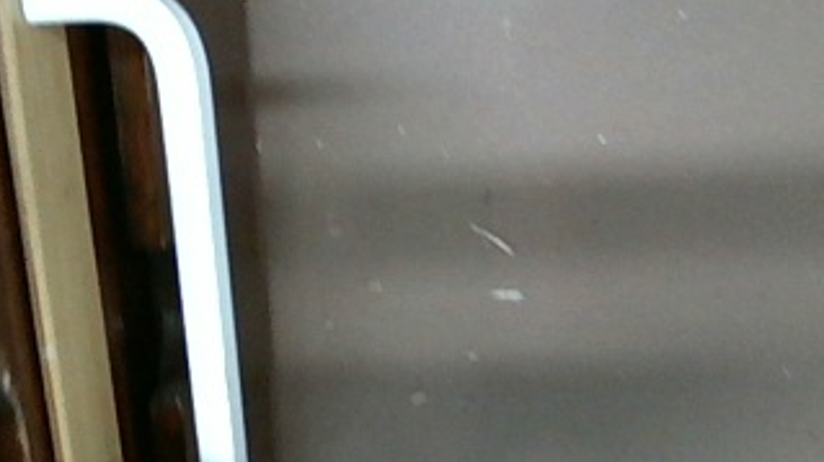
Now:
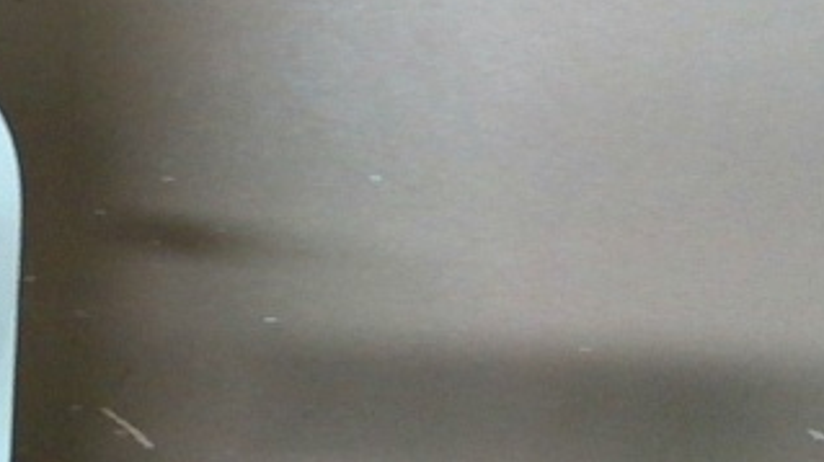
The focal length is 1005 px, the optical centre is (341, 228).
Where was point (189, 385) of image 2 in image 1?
[542, 198]
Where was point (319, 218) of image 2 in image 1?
[641, 50]
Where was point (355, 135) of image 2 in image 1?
out of view
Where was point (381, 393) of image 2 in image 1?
[700, 185]
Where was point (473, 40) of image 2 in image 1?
out of view
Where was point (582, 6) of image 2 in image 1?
out of view
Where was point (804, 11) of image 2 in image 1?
out of view
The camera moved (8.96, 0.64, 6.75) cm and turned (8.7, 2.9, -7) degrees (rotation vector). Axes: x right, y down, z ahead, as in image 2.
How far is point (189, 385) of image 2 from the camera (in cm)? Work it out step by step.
Match in image 1: (542, 198)
Lens distortion: small
Corrected for the turn = (542, 198) rotated by (-8.7, -2.9, 7) degrees = (484, 372)
Parallax in x = 484 − 189 = 295 px
Pixels from centre = 484 − 341 = 143 px
Depth = (focal length × move right − pixels from centre × move ahead) ÷ parallax = (1005 × 8.96 − 143 × 6.75) ÷ 295 = (9004.8 − 965.25) ÷ 295 = 8039.55 ÷ 295 = 27.3 cm
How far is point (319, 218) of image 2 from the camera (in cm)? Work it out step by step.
Match in image 1: (641, 50)
Lens distortion: small
Corrected for the turn = (641, 50) rotated by (-8.7, -2.9, 7) degrees = (593, 239)
Parallax in x = 593 − 319 = 274 px
Pixels from centre = 593 − 341 = 252 px
Depth = (focal length × move right − pixels from centre × move ahead) ÷ parallax = (1005 × 8.96 − 252 × 6.75) ÷ 274 = (9004.8 − 1701) ÷ 274 = 7303.8 ÷ 274 = 26.7 cm
